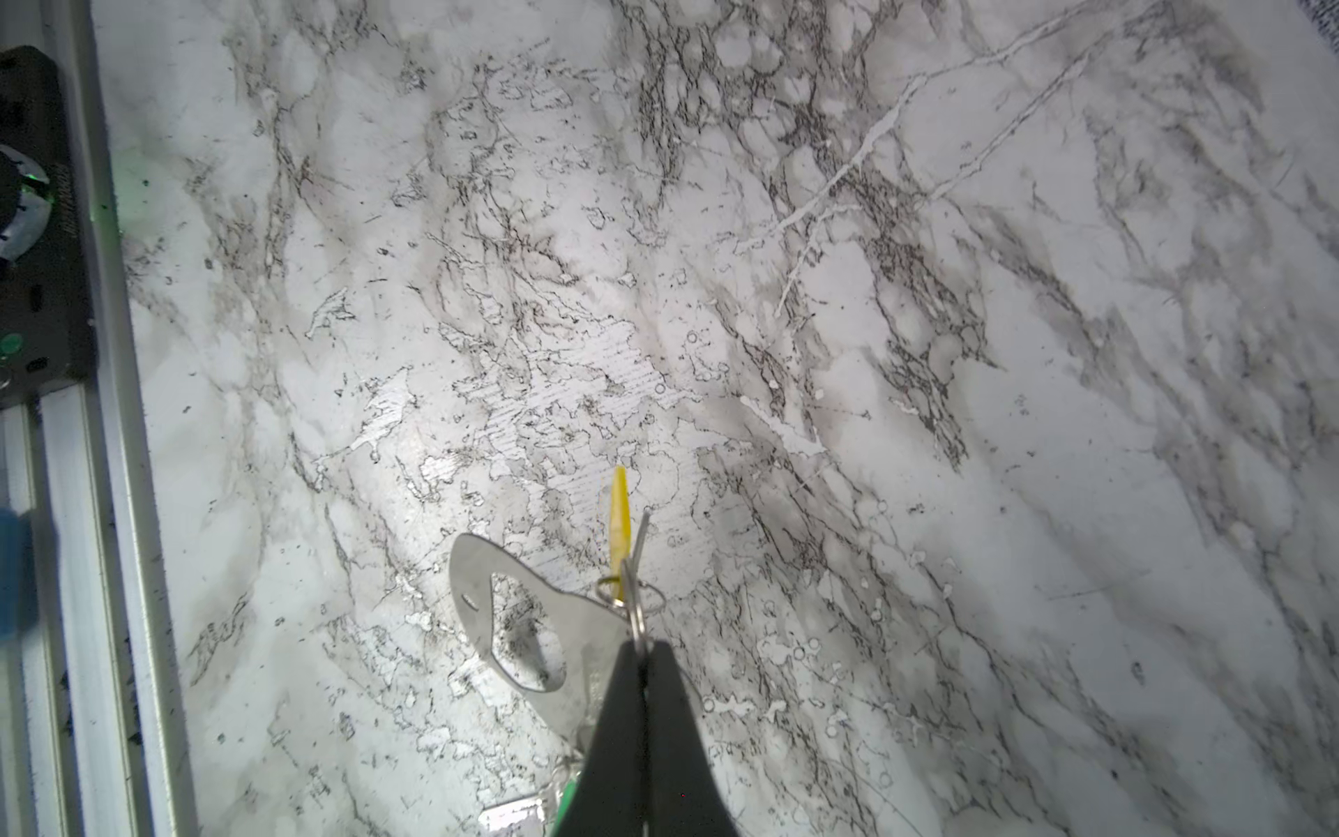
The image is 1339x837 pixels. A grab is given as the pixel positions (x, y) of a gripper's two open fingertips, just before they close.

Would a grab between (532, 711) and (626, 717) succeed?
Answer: No

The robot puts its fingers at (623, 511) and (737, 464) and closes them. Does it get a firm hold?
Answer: No

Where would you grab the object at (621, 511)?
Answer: [[603, 425], [654, 665]]

